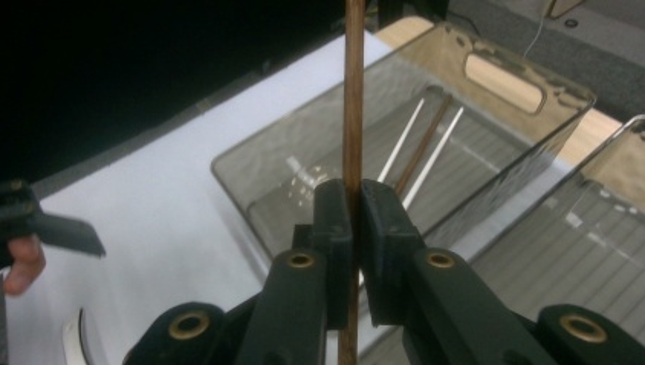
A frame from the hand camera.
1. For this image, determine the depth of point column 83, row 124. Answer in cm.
112.9cm
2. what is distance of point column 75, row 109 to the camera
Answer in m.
1.078m
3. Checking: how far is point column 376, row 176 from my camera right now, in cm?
32.5cm
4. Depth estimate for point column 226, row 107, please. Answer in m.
0.420m
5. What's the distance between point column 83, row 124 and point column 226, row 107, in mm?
1000mm
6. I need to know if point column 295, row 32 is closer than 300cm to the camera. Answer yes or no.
Yes
